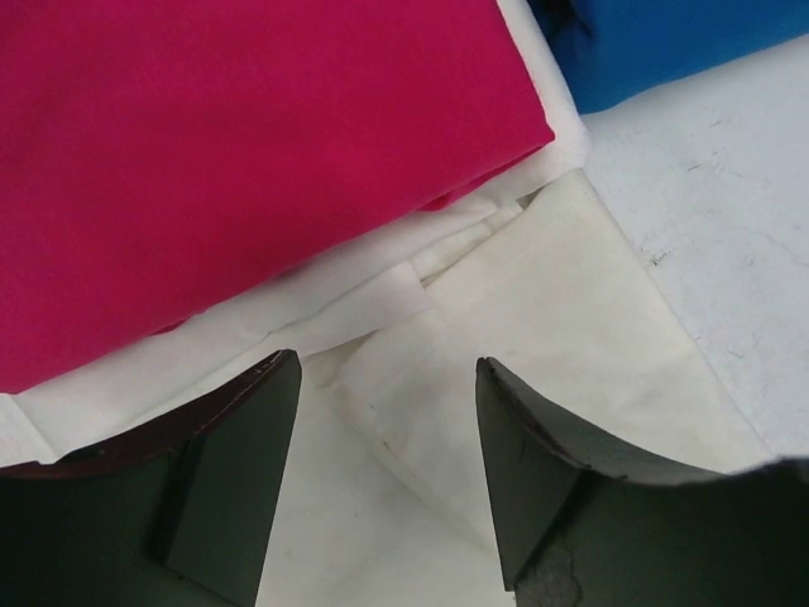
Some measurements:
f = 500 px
Once the photo is flipped top to bottom, which side of the frame holds the folded crimson-pink t-shirt located at <229, 166>, left or right?
1) left
2) right
Answer:
1) left
Measuring x from the photo's centre, increasing to the left, is the crumpled royal blue t-shirt located at <657, 43>'s horizontal error negative or positive?
1) positive
2) negative
Answer:
2) negative
